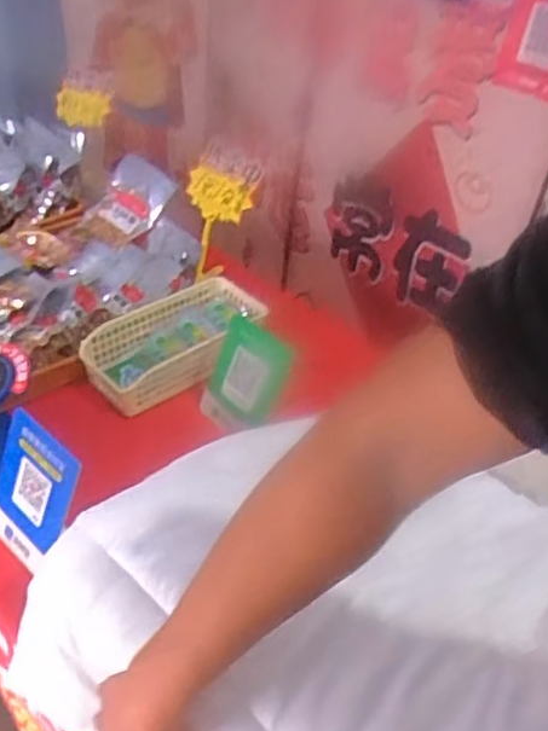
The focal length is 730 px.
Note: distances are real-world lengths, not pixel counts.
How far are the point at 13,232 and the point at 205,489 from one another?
756 millimetres

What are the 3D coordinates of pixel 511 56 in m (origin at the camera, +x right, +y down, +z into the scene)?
(0.345, -0.450, 1.128)

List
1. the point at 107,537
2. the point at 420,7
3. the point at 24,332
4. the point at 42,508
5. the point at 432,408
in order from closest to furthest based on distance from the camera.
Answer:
the point at 432,408 → the point at 107,537 → the point at 42,508 → the point at 24,332 → the point at 420,7

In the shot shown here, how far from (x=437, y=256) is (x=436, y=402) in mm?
928

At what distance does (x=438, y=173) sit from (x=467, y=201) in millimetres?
105

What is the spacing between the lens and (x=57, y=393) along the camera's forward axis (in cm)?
106.2

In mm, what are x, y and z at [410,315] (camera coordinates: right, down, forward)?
(257, -92, 1411)

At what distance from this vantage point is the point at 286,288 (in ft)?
5.255

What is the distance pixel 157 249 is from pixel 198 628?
851 mm

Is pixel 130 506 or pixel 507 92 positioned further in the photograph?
pixel 507 92

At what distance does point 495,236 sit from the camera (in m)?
1.231

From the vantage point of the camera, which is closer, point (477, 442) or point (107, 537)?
point (477, 442)

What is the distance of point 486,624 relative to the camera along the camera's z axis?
746mm

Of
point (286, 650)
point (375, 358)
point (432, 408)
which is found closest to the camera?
point (432, 408)

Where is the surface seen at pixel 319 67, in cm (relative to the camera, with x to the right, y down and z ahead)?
(8.5, -56.2, 144.0)

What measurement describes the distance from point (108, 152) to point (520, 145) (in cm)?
143.9

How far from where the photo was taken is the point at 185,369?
107.1 centimetres

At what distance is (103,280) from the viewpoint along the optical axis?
1133 mm

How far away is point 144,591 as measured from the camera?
0.638 metres

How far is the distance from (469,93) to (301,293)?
535 millimetres

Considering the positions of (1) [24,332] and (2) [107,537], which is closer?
(2) [107,537]

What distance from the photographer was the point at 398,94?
4.385 ft

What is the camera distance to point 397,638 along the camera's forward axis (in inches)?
24.72
